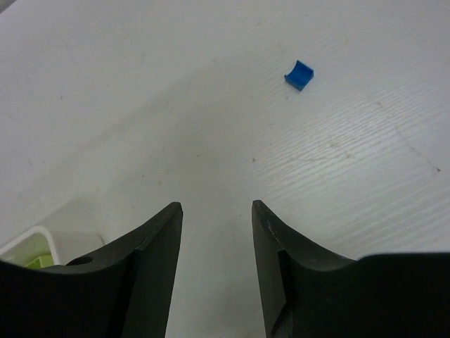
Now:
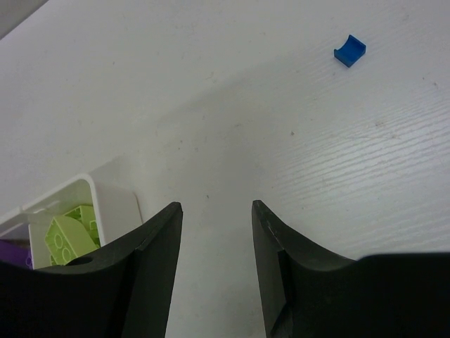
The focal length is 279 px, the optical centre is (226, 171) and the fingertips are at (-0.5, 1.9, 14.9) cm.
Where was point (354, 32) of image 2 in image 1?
[301, 57]
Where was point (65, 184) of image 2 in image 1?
[18, 240]
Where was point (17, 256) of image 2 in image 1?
out of view
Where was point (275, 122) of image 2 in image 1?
[236, 150]
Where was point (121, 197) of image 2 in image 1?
[84, 243]
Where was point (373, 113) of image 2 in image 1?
[327, 134]
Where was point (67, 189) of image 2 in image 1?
[21, 244]
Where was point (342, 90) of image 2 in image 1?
[296, 113]
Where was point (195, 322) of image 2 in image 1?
out of view
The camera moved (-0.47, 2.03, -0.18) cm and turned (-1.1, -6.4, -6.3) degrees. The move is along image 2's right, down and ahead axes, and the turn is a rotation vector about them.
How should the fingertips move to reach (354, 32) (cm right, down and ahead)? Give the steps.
Match in image 1: (301, 57)
Lens distortion: small
Without the rotation = (301, 57) rotated by (1.1, 6.4, 6.3) degrees = (349, 57)
Shift in y = 57 - 32 = 25 px
Pixels from centre = 57 - 171 = -114 px
Depth = (focal length * move down - pixels from centre * move ahead) / shift = (279 * 2.03 - (-114) * (-0.18)) / 25 = (566.37 - 20.52) / 25 = 545.85 / 25 = 21.8 cm
Right of the camera: about 10.2 cm
Down from the camera: about -11.0 cm
Offset = (right, down, depth) - fingertips = (10.2, -11.0, 21.8) - (-0.5, 1.9, 14.9) = (10.7, -12.9, 6.9) cm
Between the fingers? no
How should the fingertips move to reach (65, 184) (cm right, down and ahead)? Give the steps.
Match in image 1: (18, 240)
Lens distortion: small
Without the rotation = (18, 240) rotated by (1.1, 6.4, 6.3) degrees = (58, 210)
Shift in y = 210 - 184 = 26 px
Pixels from centre = 210 - 171 = 39 px
Depth = (focal length * move down - pixels from centre * move ahead) / shift = (279 * 2.03 - 39 * (-0.18)) / 26 = (566.37 - (-7.02)) / 26 = 573.39 / 26 = 22.1 cm
Right of the camera = (x - centre x) * depth / focal length = (65 - 226) * 22.1 / 279 = -12.8 cm
Down from the camera = (y - centre y) * depth / focal length = (184 - 171) * 22.1 / 279 = 1.0 cm
Offset = (right, down, depth) - fingertips = (-12.8, 1.0, 22.1) - (-0.5, 1.9, 14.9) = (-12.3, -0.9, 7.2) cm
Between the fingers? no
